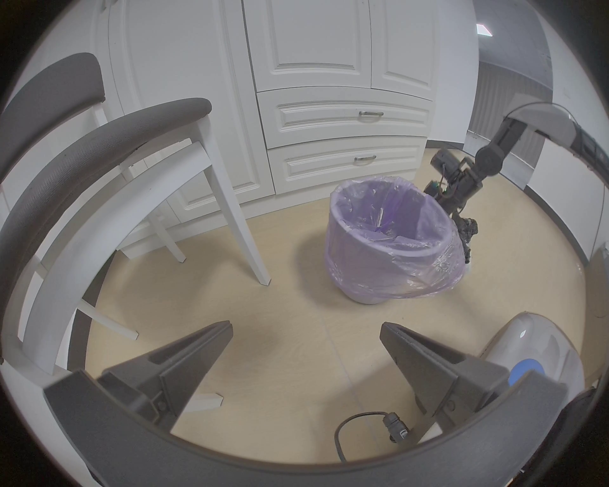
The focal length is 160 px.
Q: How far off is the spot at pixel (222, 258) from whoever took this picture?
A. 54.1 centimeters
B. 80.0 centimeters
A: A
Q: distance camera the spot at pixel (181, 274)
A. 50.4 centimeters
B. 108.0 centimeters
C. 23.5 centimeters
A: A
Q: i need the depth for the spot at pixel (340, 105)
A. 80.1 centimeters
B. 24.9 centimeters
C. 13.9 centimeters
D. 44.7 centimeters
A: D
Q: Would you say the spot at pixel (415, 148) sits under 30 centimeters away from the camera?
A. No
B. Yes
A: A
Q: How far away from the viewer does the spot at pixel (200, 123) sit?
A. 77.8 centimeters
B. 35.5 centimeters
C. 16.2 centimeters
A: C
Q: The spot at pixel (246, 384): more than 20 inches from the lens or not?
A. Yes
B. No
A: B
